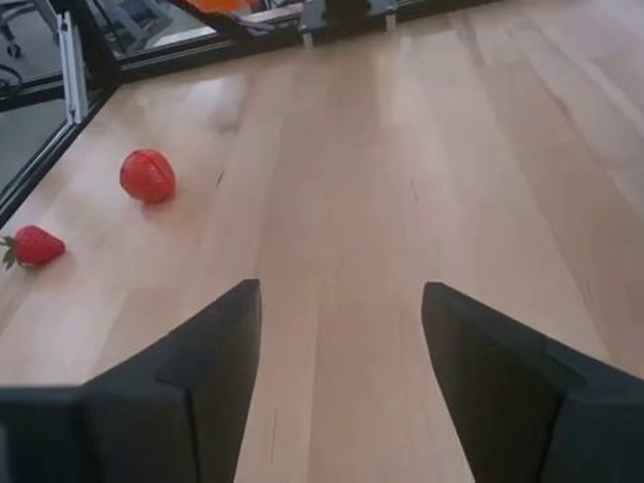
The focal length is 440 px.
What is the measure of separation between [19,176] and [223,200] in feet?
0.98

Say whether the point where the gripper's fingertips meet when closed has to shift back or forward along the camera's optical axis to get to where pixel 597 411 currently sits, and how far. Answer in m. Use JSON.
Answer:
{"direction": "back", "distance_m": 0.054}

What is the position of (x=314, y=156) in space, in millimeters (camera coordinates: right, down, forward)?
(-7, -75, 386)

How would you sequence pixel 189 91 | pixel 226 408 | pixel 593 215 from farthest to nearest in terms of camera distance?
pixel 189 91 > pixel 593 215 > pixel 226 408

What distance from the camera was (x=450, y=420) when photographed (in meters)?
0.20

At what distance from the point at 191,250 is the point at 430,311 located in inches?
10.12

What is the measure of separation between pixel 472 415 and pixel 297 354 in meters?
0.17

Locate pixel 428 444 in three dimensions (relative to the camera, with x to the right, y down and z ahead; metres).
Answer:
(0.047, 0.091, 0.196)

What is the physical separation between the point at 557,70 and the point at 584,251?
228mm

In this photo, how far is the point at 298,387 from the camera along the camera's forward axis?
0.751ft

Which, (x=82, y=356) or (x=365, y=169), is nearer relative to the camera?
(x=82, y=356)

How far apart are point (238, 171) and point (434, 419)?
0.27m

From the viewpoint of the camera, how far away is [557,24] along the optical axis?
0.47 m

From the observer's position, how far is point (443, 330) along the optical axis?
9.7 centimetres

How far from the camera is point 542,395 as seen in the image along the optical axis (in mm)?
65

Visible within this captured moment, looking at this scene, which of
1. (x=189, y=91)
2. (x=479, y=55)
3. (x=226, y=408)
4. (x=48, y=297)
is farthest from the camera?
(x=189, y=91)

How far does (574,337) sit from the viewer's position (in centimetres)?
21.8

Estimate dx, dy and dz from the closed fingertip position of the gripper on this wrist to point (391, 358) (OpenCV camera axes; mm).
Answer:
(31, 43, 120)

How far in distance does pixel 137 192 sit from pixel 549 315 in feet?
1.06

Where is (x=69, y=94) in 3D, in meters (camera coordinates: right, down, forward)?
(-0.350, -0.203, 0.579)

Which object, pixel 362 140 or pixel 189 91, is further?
pixel 189 91

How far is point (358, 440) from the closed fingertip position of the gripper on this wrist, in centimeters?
12.0

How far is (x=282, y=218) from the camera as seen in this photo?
333mm

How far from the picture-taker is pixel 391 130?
38.8cm

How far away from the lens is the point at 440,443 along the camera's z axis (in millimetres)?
195

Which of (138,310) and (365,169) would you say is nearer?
(138,310)

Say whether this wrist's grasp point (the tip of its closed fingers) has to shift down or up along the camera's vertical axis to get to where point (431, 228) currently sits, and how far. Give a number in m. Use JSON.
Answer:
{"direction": "up", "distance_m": 0.027}
